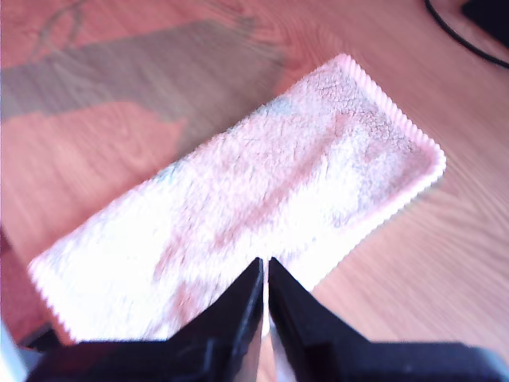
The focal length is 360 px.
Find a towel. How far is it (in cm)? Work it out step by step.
Pixel: (262, 192)
Edge pixels: (71, 337), (407, 118)
Span in the image = √((407 − 71)² + (337 − 118)²) = 401 px
Physical span ≈ 27.8 cm
Distance from the camera = focal length × physical span / span in the image = 360 × 27.8 / 401 = 25.0 cm
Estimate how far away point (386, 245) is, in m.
0.26
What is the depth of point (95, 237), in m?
0.25
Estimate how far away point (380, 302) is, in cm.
24.2
